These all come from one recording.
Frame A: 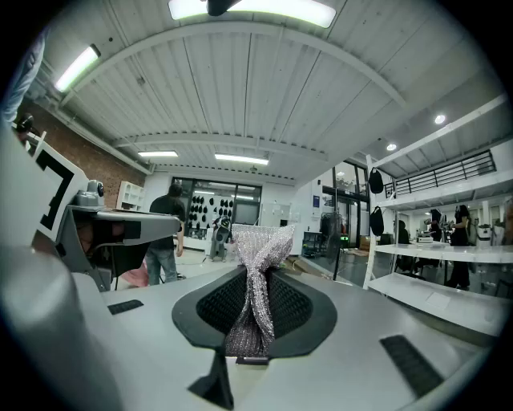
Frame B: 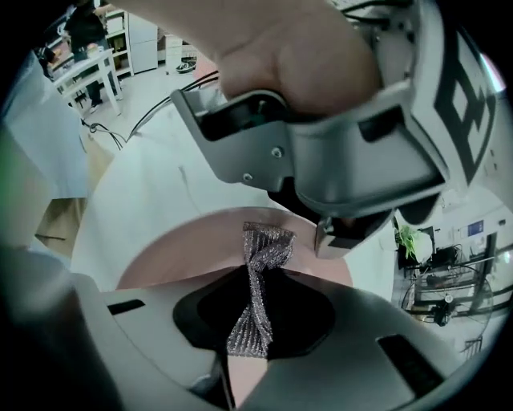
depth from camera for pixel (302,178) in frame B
0.06 metres

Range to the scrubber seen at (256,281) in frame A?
0.09 metres

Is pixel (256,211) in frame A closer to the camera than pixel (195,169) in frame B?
nope

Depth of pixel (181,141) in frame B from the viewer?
0.13 metres

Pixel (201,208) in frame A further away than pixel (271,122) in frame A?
yep

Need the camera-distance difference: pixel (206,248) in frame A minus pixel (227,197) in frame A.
-0.73 metres

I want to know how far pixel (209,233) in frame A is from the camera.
3.42 metres

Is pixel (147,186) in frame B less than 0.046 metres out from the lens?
nope

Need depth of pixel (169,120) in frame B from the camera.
0.13 metres

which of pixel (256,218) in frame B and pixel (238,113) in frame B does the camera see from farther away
pixel (256,218) in frame B

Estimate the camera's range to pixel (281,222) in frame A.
3.68 metres

